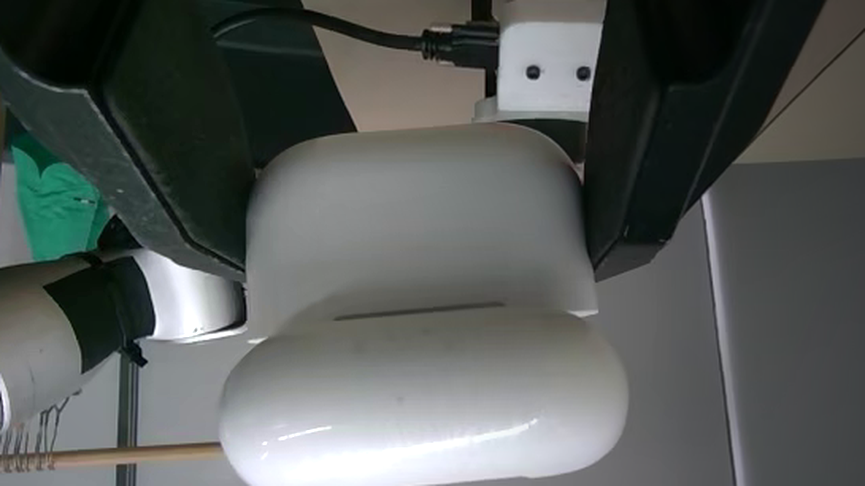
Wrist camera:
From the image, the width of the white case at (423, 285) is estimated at 4.9 cm.
